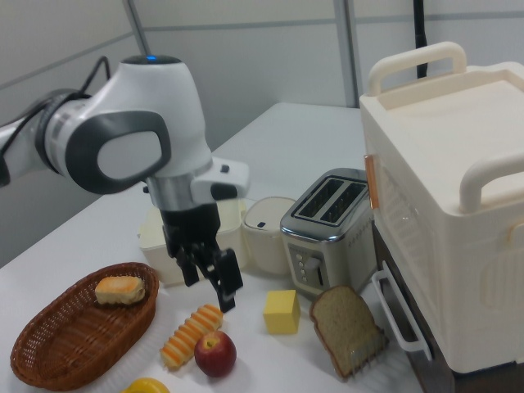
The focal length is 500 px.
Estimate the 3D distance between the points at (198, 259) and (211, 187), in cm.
11.5
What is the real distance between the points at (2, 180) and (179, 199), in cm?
20.1
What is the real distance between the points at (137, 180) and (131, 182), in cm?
0.7
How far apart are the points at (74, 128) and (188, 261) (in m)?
0.30
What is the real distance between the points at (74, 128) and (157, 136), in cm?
8.4
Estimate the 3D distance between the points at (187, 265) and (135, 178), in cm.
23.9
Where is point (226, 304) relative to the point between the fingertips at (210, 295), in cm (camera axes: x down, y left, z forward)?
0.4, -2.7, -4.8
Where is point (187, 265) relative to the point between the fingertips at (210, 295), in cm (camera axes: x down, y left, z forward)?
-4.1, 3.4, 1.3
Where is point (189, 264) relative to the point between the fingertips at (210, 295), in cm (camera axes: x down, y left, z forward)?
-4.4, 3.2, 1.4
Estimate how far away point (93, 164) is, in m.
0.51
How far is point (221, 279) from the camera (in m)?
0.65
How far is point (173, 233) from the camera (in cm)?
64.0
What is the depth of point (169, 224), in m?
0.64
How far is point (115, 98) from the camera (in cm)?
52.4
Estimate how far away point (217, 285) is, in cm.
66.3
